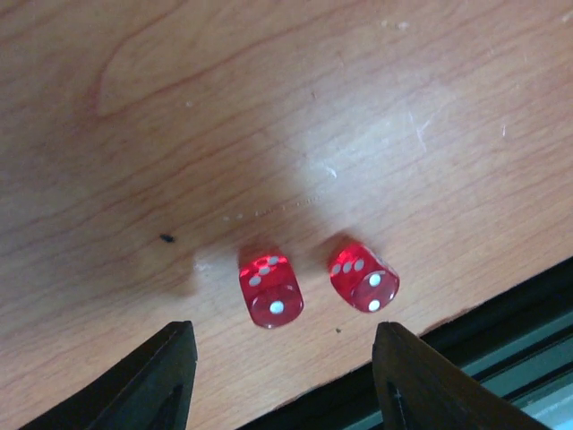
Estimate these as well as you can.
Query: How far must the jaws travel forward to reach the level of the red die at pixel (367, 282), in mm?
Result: Close to 14 mm.
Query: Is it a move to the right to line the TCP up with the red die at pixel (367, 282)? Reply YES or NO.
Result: YES
